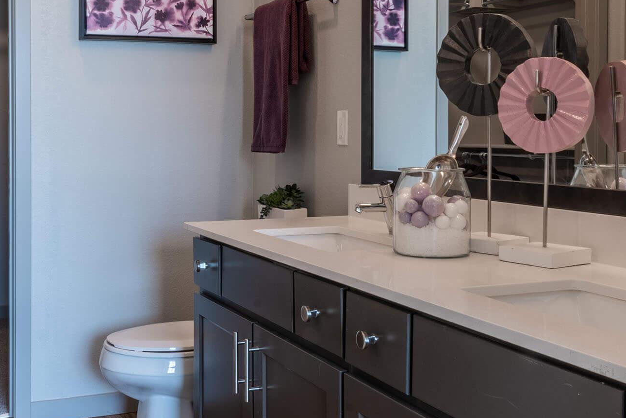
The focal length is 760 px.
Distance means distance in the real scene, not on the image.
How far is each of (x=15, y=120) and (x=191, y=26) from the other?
0.78 meters

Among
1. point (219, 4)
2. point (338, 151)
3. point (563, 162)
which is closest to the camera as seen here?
point (563, 162)

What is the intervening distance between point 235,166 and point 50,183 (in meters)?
0.76

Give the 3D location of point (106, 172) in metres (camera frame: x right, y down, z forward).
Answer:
(-0.80, -0.14, 2.87)

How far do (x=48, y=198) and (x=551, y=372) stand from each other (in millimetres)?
2209

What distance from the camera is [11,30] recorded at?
8.74 feet

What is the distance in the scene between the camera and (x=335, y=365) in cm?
150

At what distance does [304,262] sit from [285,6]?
1308 mm

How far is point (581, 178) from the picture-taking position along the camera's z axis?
160 centimetres

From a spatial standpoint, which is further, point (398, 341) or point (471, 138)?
point (471, 138)

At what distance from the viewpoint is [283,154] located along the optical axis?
9.58ft

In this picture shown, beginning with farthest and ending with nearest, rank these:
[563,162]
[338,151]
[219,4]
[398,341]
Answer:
[219,4] > [338,151] > [563,162] > [398,341]

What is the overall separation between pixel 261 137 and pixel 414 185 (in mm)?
1096

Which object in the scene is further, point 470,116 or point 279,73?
point 279,73

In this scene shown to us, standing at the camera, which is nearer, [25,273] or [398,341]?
[398,341]

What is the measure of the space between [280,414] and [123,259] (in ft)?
4.63

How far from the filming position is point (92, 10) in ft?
9.02

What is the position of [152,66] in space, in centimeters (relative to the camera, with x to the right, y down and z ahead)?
(-63, -56, 292)

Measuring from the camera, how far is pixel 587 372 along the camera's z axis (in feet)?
3.10

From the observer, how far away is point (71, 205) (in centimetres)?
282

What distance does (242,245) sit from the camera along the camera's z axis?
6.17 ft

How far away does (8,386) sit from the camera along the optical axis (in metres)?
3.10

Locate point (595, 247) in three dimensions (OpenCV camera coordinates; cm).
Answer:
(55, 7, 159)
